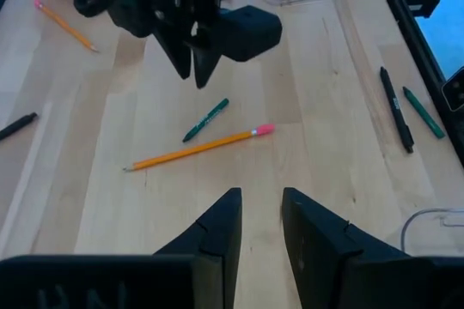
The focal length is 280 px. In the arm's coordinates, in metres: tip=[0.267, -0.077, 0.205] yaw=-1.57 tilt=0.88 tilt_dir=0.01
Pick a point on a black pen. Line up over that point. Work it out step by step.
Black pen: at (402, 127)
Going straight down, the gripper lands at: (249, 279)
Offset right in the image ~ 0.208 m
Offset up in the image ~ 0.181 m
Image right, in the arm's axes = (cos(yaw), sin(yaw)) = (cos(-1.57), sin(-1.57)) = (0.001, -1.000)
Image up, in the arm's axes = (-sin(yaw), cos(yaw)) = (1.000, 0.001)
Move = offset right * image right + offset up * image up = 0.208 * (0.001, -1.000) + 0.181 * (1.000, 0.001) = (0.181, -0.208) m
Goal = tip + move = (0.267, -0.077) + (0.181, -0.208) = (0.448, -0.285) m
Length of the move = sqrt(0.181**2 + (-0.208)**2) = 0.276 m
Lined up before moving (within 0.02 m)? 0.276 >= 0.02, so no
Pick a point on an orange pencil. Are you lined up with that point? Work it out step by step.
Orange pencil: at (265, 129)
Going straight down, the gripper lands at: (249, 279)
Offset right in the image ~ 0.026 m
Offset up in the image ~ 0.184 m
Image right, in the arm's axes = (cos(yaw), sin(yaw)) = (cos(-1.57), sin(-1.57)) = (0.001, -1.000)
Image up, in the arm's axes = (-sin(yaw), cos(yaw)) = (1.000, 0.001)
Move = offset right * image right + offset up * image up = 0.026 * (0.001, -1.000) + 0.184 * (1.000, 0.001) = (0.184, -0.026) m
Goal = tip + move = (0.267, -0.077) + (0.184, -0.026) = (0.451, -0.103) m
Length of the move = sqrt(0.184**2 + (-0.026)**2) = 0.186 m
Lined up (within 0.02 m)? 0.186 >= 0.02, so no
